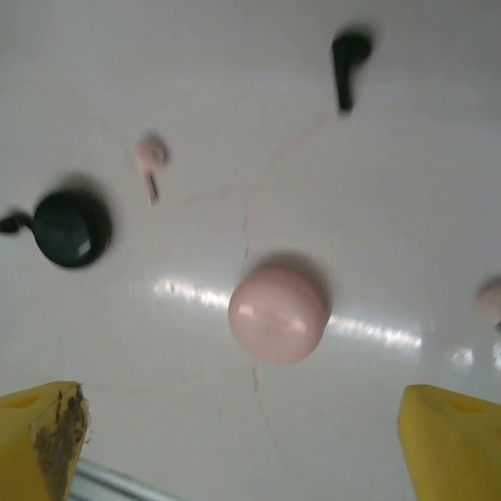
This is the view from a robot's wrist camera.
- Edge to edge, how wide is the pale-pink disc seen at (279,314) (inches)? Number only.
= 1.9
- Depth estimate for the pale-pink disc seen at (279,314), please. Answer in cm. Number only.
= 20.3
